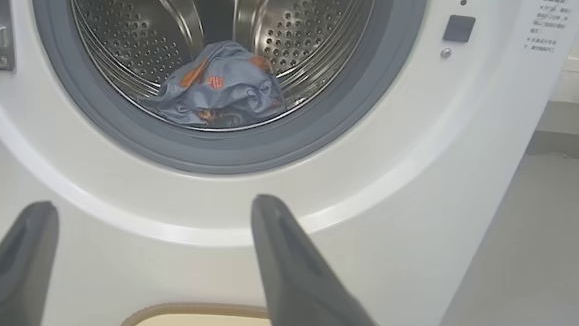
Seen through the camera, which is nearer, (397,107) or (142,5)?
(397,107)

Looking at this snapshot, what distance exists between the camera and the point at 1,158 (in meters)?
0.421

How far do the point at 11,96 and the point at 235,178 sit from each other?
0.237 m

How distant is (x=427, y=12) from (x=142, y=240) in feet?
1.134

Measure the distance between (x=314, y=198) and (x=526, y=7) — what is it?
247mm

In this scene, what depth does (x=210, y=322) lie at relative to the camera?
0.552 metres

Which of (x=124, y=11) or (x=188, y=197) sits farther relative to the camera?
(x=124, y=11)

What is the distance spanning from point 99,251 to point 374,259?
0.972 ft

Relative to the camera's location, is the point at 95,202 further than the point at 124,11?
No

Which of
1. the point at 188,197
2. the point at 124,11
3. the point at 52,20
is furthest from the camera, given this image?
the point at 124,11

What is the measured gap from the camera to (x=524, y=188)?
4.303 ft

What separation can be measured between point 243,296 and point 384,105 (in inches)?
10.16

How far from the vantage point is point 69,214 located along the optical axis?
0.463 meters

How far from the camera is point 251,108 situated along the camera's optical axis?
54.3 cm

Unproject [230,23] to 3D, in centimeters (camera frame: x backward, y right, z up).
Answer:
(-76.1, -9.0, 21.8)

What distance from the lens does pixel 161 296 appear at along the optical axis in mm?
540

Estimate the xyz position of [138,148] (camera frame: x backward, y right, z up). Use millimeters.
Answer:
(-464, -147, 14)

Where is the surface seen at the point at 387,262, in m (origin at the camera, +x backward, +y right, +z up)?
(-0.564, 0.103, -0.108)

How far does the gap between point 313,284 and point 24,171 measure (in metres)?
0.436

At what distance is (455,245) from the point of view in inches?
22.27

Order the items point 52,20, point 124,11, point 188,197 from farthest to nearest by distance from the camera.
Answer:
point 124,11 > point 188,197 > point 52,20

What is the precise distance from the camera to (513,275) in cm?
99.4

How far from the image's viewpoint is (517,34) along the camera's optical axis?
0.457 metres
